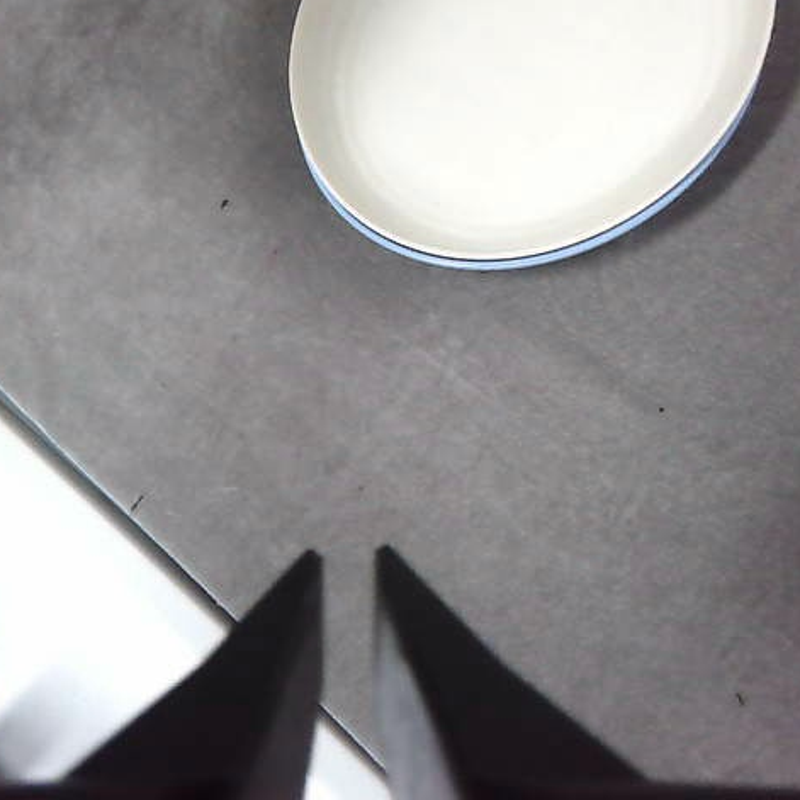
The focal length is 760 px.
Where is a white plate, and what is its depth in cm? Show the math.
Position in the image: (535, 102)
Edge pixels: (296, 127), (736, 127)
Apparent size = 736 - 296 = 440 px
Physical size ~ 18.5 cm
Depth = focal length * physical size / apparent size = 760 * 18.5 / 440 = 32.0 cm
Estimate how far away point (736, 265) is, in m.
0.305
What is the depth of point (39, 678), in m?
0.366
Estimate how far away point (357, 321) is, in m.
0.356
